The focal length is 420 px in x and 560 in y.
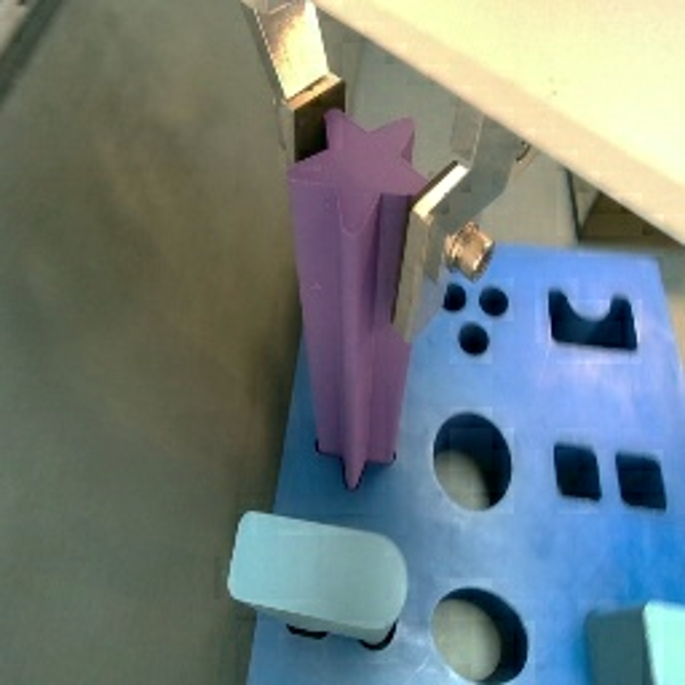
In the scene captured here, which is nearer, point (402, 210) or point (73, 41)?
point (402, 210)

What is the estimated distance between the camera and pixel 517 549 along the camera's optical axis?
213mm

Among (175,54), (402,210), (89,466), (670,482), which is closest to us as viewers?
(402,210)

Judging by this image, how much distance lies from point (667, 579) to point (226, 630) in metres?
0.23

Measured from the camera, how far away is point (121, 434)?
8.23 inches

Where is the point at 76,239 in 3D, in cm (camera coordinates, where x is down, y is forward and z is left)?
(-4.1, 21.1, 13.1)

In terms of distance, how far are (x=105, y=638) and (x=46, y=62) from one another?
218mm

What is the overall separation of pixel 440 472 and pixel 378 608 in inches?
6.55

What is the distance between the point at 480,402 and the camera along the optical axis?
24.5 centimetres

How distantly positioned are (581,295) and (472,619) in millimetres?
166

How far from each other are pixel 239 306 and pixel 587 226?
0.911ft

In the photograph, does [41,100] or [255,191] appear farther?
[255,191]

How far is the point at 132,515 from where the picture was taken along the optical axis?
0.673 ft

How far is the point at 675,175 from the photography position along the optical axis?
0.200 feet

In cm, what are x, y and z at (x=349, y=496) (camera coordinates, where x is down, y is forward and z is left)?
(6.2, 23.0, -0.8)

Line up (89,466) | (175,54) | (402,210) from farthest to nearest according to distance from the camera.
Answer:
1. (175,54)
2. (89,466)
3. (402,210)

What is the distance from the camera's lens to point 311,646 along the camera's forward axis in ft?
0.67

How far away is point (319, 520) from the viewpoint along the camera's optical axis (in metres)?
0.23

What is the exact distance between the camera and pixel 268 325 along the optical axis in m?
0.29

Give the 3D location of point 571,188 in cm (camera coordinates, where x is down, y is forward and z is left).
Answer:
(-10.4, 36.8, -21.0)

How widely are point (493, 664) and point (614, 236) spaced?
26.5 cm

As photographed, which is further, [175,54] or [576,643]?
[175,54]

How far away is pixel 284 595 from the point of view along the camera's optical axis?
0.12 metres
